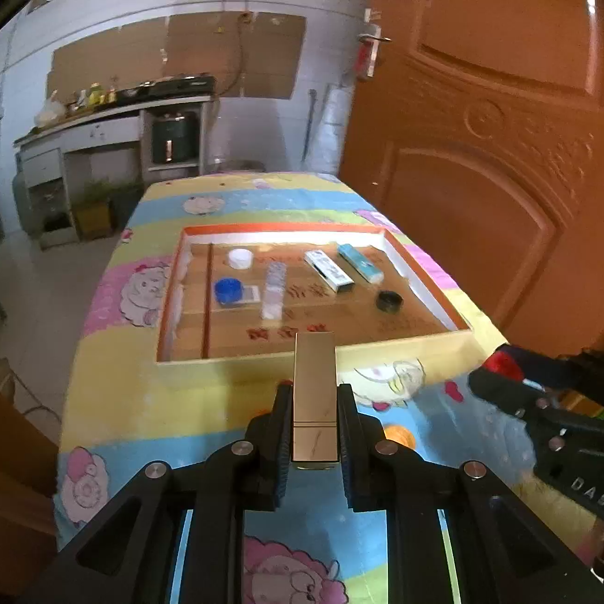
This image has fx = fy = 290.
Operator: The blue cap at (x=228, y=291) or the teal box at (x=360, y=263): which one is nearer the camera?
Robot: the blue cap
Operator: Between the shallow cardboard tray and the black cap at (x=390, y=301), which is at greater depth?
Robot: the black cap
Operator: What is the distance between the camera and the white cap at (x=241, y=258)?
Robot: 0.34 m
Operator: The gold rectangular box at (x=315, y=386): how wide?
Robot: 0.02 m
Operator: What is the depth value of the white box at (x=328, y=270)?
Robot: 0.34 m
